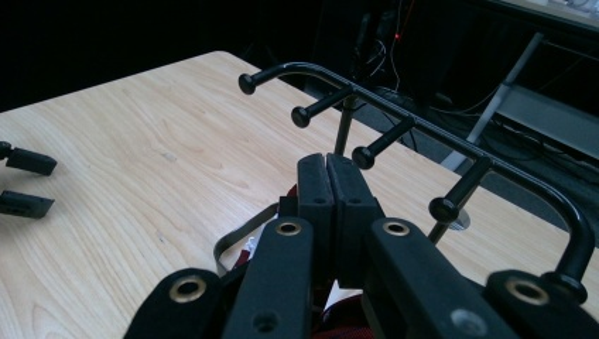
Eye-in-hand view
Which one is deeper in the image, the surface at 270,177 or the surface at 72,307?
the surface at 270,177
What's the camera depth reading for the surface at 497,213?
~0.395 m
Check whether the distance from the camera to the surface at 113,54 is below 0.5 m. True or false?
false
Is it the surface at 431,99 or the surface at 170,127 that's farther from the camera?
the surface at 431,99
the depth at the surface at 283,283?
~0.056 m
